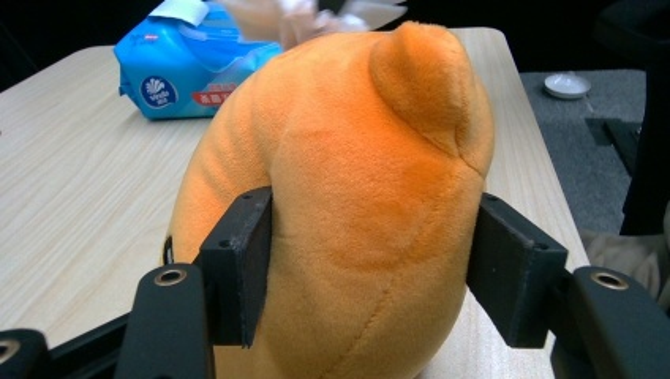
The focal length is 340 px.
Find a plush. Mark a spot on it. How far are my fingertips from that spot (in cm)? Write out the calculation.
Where the fingertips would meet: at (364, 212), depth ≈ 11.4 cm
Plush: at (354, 127), depth ≈ 7.8 cm
Forward = object depth − fingertip depth = 7.8 − 11.4 = -3.6 cm
Right of the fingertips ≈ -0.5 cm
Down from the fingertips ≈ -2.2 cm
Distance = √(forward² + right² + down²) = √((-3.6)² + (-0.5)² + (-2.2)²) = 4.2 cm
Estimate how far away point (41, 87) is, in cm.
42.4
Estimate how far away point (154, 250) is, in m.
0.209
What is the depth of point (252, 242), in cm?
7.1
